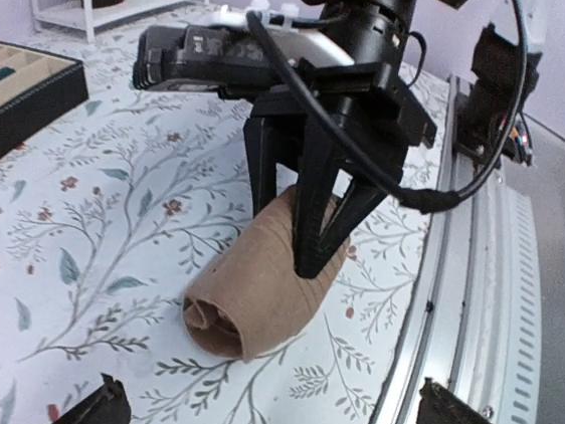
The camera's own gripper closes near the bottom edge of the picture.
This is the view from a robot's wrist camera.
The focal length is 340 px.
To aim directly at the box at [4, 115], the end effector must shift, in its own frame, up.
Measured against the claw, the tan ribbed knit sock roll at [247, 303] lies left.
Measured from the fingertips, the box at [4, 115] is 326 mm away.
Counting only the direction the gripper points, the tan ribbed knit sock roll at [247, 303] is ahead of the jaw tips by 57 mm.
